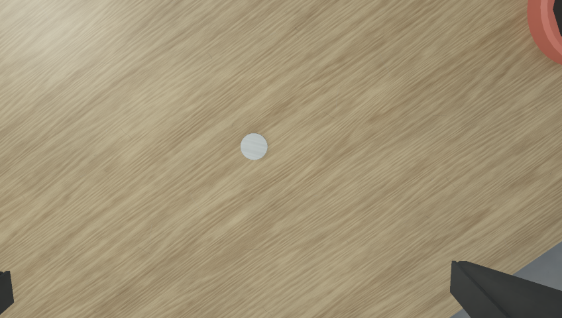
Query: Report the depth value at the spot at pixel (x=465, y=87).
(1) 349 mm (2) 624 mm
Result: (1)
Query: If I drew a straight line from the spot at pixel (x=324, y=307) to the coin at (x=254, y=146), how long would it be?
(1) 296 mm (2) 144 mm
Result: (2)
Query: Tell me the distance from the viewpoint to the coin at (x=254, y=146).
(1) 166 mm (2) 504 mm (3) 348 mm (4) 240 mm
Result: (3)
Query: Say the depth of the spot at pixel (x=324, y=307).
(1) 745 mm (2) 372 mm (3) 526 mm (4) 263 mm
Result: (2)
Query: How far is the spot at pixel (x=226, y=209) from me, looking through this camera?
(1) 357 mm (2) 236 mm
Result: (1)
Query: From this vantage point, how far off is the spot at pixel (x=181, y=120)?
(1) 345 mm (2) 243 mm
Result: (1)
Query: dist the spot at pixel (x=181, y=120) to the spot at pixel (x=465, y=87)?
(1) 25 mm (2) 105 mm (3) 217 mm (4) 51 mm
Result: (3)
